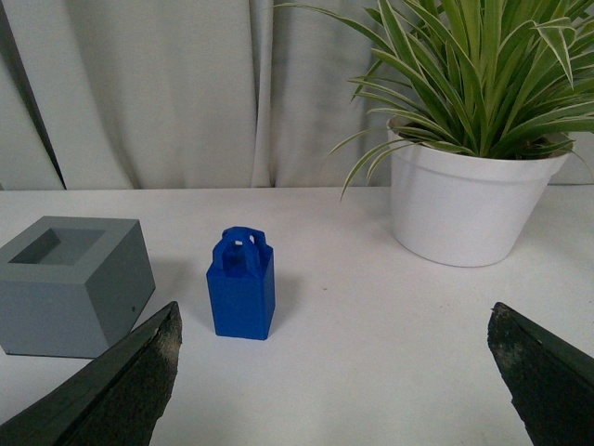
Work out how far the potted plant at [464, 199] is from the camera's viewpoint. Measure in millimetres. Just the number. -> 358
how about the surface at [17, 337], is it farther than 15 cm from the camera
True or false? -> true
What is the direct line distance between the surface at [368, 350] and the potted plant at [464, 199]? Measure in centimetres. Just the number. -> 17.3
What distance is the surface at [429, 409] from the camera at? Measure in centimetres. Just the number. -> 26.7
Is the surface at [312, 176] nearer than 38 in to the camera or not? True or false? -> true
